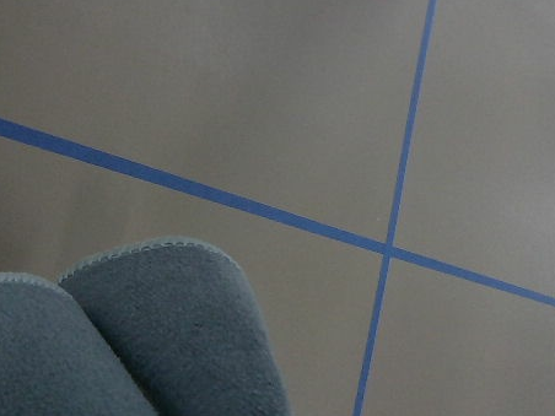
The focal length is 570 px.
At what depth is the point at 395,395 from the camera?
55.4cm

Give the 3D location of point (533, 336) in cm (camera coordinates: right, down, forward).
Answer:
(31.0, 15.7, 71.0)

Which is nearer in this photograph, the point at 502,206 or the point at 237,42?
the point at 237,42

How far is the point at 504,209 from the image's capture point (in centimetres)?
66.2

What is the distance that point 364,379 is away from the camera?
1.725 ft

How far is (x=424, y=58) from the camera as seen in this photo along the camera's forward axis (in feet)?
1.855

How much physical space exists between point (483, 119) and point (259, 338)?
1.707 feet

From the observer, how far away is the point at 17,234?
0.336 meters

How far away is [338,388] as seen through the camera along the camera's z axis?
0.506 metres

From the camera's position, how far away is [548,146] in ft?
2.355

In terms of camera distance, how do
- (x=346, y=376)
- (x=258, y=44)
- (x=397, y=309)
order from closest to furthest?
(x=258, y=44) < (x=346, y=376) < (x=397, y=309)

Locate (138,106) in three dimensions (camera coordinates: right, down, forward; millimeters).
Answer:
(-94, -69, 381)

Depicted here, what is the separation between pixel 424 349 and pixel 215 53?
357mm

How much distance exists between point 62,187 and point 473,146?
0.440 m

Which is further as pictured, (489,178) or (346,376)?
(489,178)

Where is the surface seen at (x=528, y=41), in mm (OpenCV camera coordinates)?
(294, -196, 684)

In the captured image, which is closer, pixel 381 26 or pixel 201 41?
pixel 201 41

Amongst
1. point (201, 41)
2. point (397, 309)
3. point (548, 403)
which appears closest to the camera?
point (201, 41)

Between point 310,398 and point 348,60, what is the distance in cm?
29.2

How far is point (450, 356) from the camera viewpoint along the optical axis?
1.985 ft

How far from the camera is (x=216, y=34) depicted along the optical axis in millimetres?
418

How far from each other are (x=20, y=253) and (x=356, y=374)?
316mm
